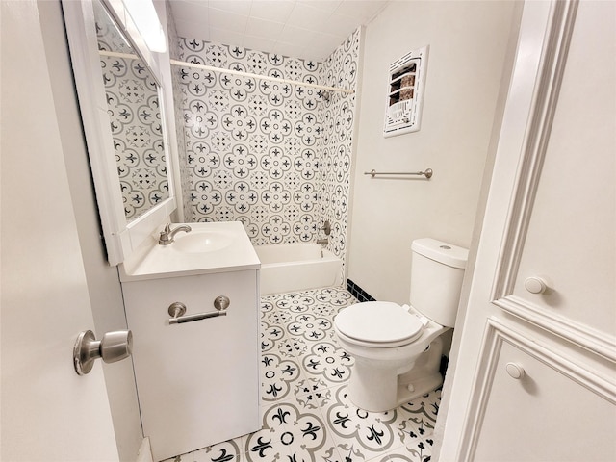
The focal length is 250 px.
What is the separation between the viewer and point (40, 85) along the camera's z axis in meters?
0.31

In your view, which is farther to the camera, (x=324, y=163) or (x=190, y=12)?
(x=324, y=163)

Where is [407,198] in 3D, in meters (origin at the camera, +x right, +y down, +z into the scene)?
(0.64, -0.21, 1.60)

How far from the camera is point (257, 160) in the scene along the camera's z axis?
2590 mm

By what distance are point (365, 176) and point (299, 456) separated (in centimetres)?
179

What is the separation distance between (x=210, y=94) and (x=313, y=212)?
5.07 ft

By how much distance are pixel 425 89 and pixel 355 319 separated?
4.40ft

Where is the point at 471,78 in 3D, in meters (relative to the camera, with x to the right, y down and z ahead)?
(0.77, -0.72, 1.18)

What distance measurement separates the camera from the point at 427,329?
122 centimetres

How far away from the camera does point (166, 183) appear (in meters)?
1.57

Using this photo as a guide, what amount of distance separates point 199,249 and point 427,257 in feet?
4.02

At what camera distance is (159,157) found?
1.42 metres

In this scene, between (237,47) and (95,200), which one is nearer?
(95,200)

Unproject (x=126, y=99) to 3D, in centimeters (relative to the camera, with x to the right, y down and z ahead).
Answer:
(-70, -50, 96)

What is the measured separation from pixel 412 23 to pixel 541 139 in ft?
4.88

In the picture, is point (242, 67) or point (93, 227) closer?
point (93, 227)

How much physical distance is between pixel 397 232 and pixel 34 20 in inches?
67.6

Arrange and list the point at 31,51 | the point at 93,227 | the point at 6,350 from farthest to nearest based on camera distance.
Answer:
1. the point at 93,227
2. the point at 31,51
3. the point at 6,350

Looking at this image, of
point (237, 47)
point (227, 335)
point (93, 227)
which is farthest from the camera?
point (237, 47)

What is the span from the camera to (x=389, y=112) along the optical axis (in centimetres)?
171

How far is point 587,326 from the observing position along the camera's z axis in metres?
0.44

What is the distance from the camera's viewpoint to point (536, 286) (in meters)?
0.50

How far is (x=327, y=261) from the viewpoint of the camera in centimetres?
247
